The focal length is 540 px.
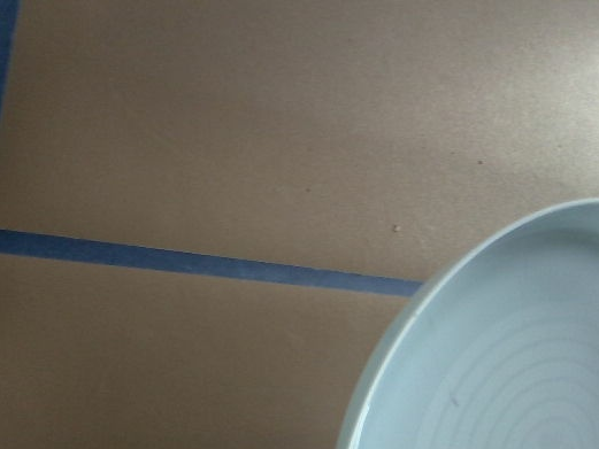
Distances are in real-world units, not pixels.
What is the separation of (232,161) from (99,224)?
0.069 m

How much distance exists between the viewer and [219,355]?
0.264 meters

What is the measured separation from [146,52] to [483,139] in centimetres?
20.4

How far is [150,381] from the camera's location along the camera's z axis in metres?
0.249

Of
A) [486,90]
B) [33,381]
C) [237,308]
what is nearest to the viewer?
[33,381]

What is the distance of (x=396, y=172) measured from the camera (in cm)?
30.8

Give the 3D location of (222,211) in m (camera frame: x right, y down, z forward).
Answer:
(-0.037, -0.006, 0.264)

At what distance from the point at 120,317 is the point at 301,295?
0.302 ft

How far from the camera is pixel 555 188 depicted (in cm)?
36.4

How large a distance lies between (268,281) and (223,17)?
0.130 m

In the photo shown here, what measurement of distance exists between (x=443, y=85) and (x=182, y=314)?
198 millimetres

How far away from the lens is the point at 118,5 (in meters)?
0.241

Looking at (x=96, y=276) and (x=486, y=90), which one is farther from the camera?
(x=486, y=90)

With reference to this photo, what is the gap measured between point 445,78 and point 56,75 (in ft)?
0.691

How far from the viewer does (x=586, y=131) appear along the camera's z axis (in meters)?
0.376

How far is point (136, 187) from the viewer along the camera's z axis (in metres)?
0.246

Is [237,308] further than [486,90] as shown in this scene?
No

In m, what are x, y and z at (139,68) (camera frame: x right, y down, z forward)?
(-0.072, -0.070, 0.246)

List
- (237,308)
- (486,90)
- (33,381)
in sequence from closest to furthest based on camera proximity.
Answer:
(33,381), (237,308), (486,90)

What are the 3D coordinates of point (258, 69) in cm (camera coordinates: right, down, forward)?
(-2.0, -7.6, 27.1)

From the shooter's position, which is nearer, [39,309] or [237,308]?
[39,309]

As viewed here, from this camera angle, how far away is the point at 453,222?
326mm

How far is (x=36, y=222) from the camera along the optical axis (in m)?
0.228
